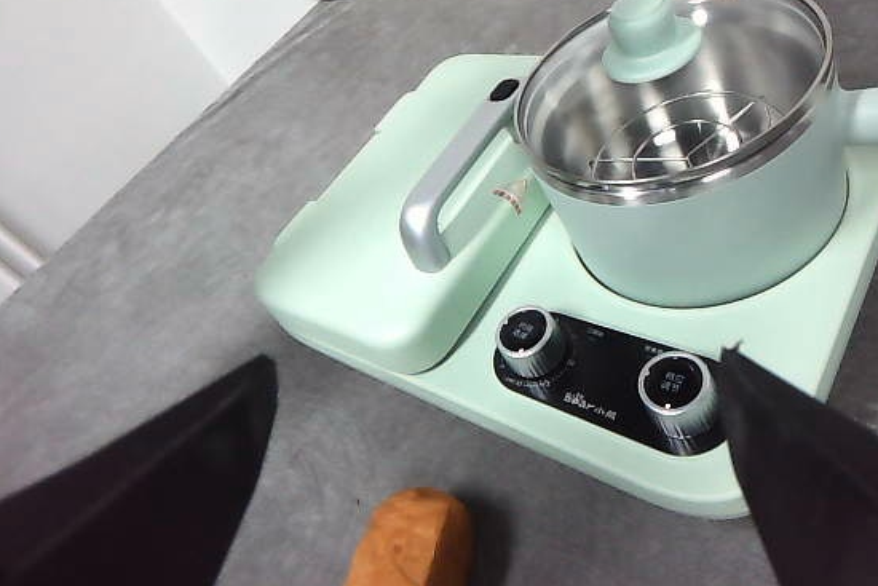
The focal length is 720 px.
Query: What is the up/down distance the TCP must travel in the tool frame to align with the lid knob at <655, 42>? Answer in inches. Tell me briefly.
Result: It's 0.8 inches up.
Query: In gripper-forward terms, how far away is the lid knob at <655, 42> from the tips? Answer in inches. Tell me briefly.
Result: 9.3 inches or so.
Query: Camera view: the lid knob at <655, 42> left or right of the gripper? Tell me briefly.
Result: Right, judging by the image.
